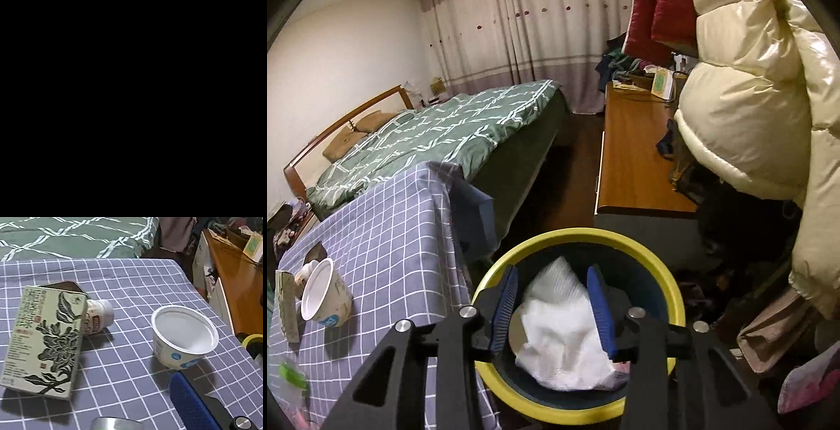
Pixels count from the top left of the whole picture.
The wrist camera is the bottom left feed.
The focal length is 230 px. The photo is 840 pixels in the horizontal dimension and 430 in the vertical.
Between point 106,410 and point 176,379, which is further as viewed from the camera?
point 106,410

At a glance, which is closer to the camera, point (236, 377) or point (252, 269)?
point (236, 377)

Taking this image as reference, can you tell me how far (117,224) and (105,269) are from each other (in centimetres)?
111.7

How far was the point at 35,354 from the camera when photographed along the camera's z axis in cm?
21.5

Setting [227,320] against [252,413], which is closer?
[252,413]

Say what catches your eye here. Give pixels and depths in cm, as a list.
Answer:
- white paper cup [183, 336]: 33.1 cm
- green quilt [19, 225]: 110.7 cm
- green printed box [47, 341]: 22.2 cm
- small white bottle [100, 315]: 30.1 cm

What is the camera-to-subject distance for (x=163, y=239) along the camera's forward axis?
113.81 inches

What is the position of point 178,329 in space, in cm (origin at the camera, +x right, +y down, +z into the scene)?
(6.9, 0.8, 33.2)

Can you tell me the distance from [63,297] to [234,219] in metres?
2.17

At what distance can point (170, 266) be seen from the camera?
0.52m

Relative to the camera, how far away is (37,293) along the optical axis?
0.794ft

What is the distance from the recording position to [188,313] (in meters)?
0.33

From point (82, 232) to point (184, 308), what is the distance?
99.7 centimetres

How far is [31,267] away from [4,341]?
0.593ft

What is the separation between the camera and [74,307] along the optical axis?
0.24m

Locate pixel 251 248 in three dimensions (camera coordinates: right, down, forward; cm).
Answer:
(98.2, -54.9, 158.6)

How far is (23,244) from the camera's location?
917mm

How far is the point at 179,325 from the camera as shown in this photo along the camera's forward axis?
33.3cm
